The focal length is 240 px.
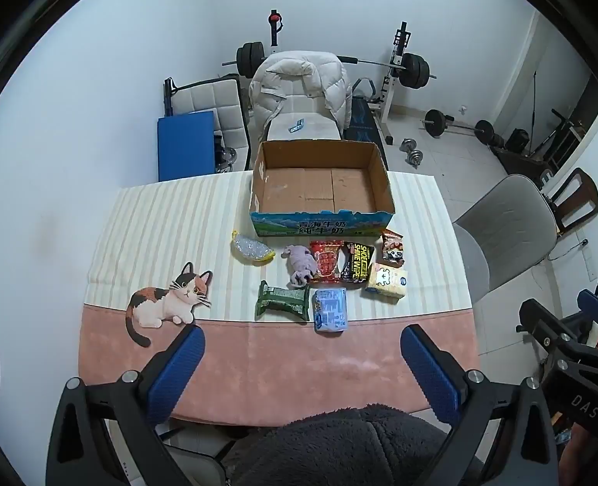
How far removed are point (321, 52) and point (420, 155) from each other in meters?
1.061

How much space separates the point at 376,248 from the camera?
1.930 feet

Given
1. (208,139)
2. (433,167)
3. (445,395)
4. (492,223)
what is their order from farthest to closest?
(433,167) → (208,139) → (492,223) → (445,395)

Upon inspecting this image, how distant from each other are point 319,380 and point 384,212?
15.29 inches

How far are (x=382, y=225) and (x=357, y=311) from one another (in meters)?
0.209

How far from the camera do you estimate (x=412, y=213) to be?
64.2 centimetres

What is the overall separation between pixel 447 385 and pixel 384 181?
57.1cm

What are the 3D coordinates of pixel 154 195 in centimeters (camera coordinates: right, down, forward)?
(-48.6, -16.6, 68.4)

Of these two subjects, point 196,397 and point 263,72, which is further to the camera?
point 263,72

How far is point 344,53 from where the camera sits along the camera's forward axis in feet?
4.952

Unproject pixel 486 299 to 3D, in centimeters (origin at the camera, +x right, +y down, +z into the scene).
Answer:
(121.2, 34.8, 115.4)

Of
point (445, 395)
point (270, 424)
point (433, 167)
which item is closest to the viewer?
point (445, 395)

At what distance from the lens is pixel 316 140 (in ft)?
1.984

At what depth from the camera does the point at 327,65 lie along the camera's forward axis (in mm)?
1054

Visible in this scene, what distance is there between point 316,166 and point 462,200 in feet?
4.876

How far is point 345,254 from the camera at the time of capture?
575 millimetres

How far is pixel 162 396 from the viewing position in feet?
0.231

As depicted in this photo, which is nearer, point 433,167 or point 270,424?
point 270,424

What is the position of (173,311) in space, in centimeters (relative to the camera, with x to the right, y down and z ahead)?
(-30.3, 16.1, 50.3)

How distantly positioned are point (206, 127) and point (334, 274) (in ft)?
3.008

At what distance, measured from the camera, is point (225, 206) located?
654 mm

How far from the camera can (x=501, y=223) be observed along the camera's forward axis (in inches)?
28.93

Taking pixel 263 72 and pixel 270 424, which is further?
pixel 263 72
